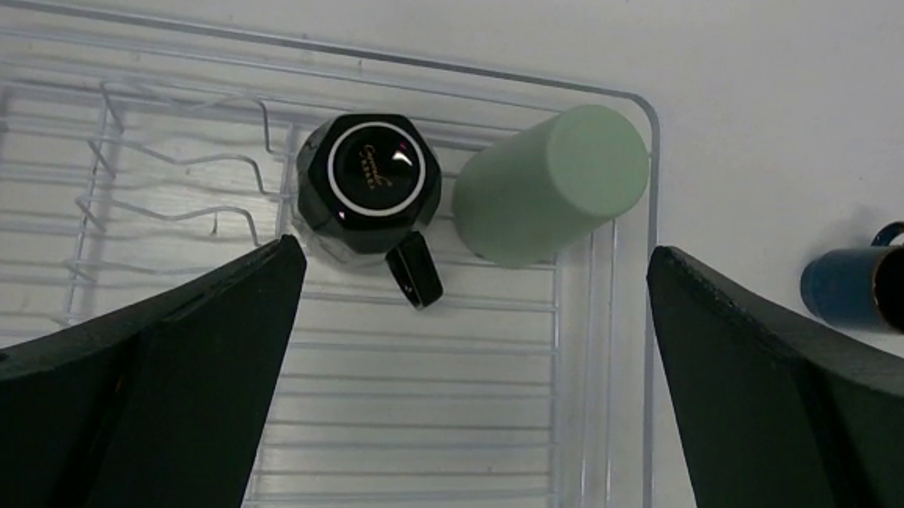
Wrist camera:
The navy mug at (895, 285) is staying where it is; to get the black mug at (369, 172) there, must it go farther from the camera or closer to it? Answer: farther
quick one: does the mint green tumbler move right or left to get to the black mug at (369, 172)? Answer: left
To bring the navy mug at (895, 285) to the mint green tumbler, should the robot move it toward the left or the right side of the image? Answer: left
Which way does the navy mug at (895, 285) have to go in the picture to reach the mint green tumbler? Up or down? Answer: up
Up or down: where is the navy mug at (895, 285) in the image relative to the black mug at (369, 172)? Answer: down
